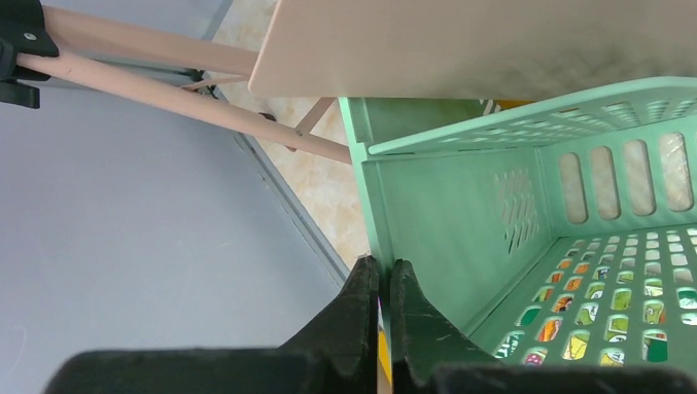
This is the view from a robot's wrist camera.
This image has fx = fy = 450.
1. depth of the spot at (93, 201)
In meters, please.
Roughly 0.443 meters from the viewpoint.
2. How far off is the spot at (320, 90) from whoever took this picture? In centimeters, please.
About 13.3 centimeters.
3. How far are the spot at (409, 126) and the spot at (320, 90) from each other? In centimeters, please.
Looks like 4.1 centimeters.
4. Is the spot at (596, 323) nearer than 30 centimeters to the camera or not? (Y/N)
Y
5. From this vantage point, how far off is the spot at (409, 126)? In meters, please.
Somewhere near 0.161 meters.
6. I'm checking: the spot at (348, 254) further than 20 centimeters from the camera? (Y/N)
Y
